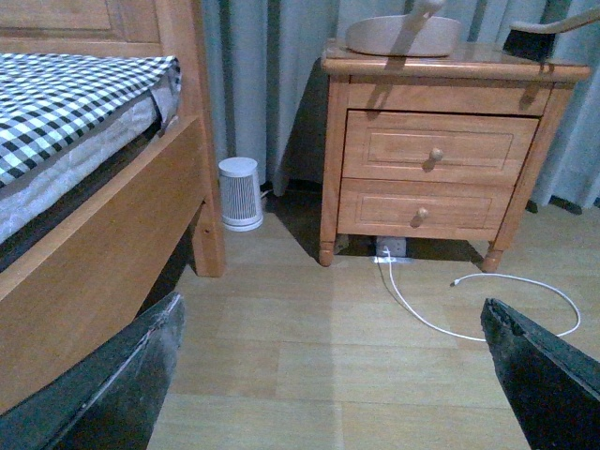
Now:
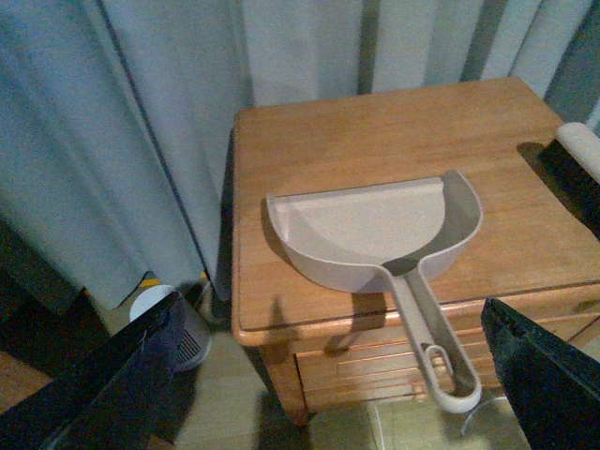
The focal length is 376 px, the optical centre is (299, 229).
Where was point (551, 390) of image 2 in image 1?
on the gripper
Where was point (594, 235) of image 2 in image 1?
out of view
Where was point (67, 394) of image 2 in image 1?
on the gripper
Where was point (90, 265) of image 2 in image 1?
hidden
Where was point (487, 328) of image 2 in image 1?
on the gripper
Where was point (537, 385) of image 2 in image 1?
on the gripper
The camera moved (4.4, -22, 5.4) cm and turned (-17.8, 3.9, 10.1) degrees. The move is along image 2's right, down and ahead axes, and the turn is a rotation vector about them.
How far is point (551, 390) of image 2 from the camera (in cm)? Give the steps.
Same point in image 1: it moves with the camera, so can't triangulate
Depth: about 7.6 cm
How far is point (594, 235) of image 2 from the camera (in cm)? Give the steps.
Same point in image 1: out of view, so can't triangulate
Depth: about 40.3 cm
